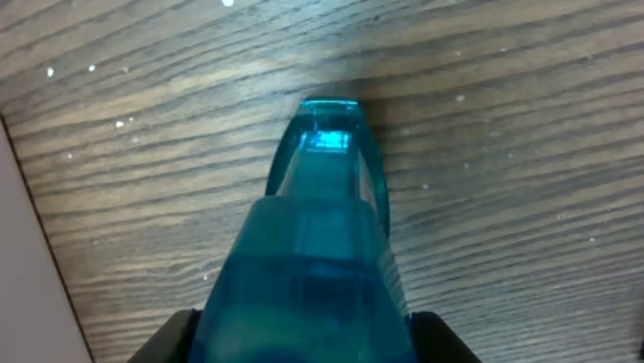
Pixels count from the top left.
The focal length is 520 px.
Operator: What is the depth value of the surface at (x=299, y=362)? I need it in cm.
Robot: 7.0 centimetres.
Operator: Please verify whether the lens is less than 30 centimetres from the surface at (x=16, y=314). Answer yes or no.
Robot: Yes.
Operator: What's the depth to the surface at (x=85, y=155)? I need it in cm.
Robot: 20.6 centimetres.
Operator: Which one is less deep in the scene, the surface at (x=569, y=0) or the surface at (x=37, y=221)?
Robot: The surface at (x=569, y=0).
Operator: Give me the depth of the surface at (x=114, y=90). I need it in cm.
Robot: 19.6 centimetres.
